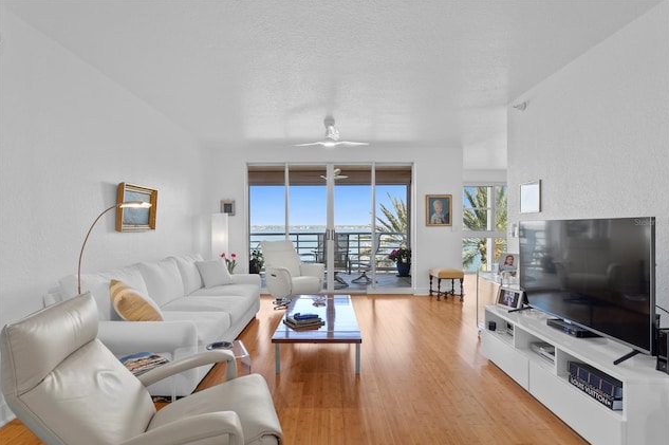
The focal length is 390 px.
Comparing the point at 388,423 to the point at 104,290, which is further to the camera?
the point at 104,290

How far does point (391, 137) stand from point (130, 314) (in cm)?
453

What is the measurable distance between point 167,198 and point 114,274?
1.88 metres

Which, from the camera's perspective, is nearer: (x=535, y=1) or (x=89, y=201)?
(x=535, y=1)

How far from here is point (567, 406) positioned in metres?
2.39

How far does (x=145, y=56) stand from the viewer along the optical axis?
124 inches

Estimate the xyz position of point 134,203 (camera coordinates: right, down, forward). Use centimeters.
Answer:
(-144, -14, 281)

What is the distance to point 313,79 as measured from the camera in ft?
11.8

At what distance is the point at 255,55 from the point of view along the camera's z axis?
10.2 feet

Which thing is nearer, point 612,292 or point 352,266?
point 612,292

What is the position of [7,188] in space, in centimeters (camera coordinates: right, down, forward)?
(-206, -21, 247)

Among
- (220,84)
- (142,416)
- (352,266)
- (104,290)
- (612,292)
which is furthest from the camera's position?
(352,266)

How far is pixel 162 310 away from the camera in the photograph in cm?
370

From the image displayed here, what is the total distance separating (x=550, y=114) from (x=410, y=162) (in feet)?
11.5

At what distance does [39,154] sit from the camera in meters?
2.74

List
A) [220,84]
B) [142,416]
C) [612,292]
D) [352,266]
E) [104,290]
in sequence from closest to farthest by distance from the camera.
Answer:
[142,416] → [612,292] → [104,290] → [220,84] → [352,266]

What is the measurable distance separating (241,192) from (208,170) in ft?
2.20

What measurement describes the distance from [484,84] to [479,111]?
3.23ft

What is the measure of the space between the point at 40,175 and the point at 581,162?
4.06 meters

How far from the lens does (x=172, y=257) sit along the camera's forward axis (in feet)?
15.2

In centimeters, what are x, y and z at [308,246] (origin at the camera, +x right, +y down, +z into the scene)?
(-49, 45, 725)

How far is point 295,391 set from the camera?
2917 mm

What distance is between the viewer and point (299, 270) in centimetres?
624
